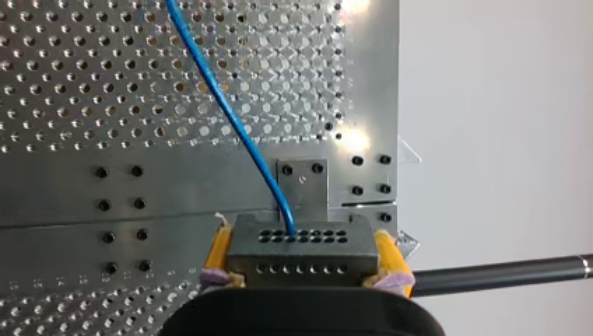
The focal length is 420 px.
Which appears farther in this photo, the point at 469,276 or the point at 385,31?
the point at 469,276

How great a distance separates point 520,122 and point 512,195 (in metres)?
0.079

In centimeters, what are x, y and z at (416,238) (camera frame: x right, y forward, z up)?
(12.9, 46.2, -6.4)

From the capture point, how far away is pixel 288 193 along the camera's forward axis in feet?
1.351

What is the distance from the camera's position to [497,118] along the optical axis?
0.444 metres

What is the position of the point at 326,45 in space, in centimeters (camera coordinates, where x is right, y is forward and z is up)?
(2.7, 40.2, 12.8)

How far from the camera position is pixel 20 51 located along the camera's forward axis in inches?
14.15

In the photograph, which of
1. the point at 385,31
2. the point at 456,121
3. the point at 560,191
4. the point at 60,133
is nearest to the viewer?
the point at 60,133

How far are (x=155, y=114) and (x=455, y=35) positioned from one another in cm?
30.1

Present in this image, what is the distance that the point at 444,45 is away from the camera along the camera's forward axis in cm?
42.2

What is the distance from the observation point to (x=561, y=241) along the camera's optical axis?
1.581ft

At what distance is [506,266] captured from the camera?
514mm

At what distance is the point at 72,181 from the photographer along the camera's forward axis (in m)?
0.381

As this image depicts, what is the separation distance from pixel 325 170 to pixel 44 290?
28.6 cm

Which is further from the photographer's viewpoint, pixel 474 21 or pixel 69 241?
pixel 474 21

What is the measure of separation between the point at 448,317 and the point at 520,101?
25.2 cm

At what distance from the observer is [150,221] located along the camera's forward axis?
0.398 meters

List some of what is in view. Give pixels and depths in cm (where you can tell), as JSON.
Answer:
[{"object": "dark grey connector", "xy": [301, 248]}, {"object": "small metal holder", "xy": [302, 188], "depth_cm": 41.3}, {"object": "blue cable", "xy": [231, 119]}]
